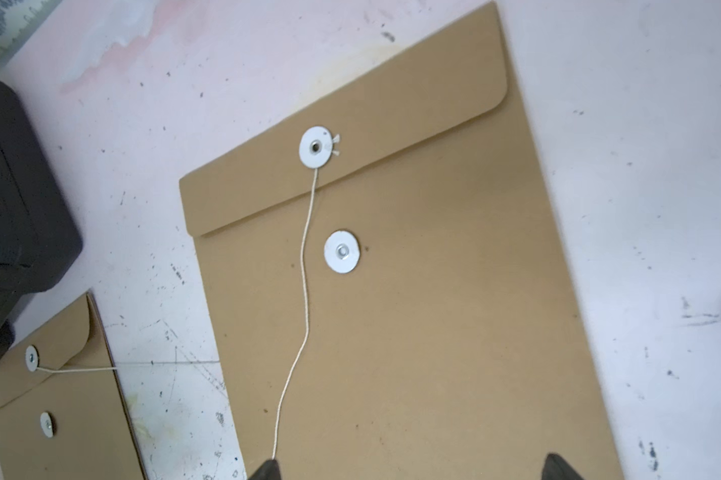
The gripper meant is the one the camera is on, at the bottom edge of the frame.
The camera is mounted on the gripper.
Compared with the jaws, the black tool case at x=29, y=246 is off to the left.
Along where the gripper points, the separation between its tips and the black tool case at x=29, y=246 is 7.5 in.
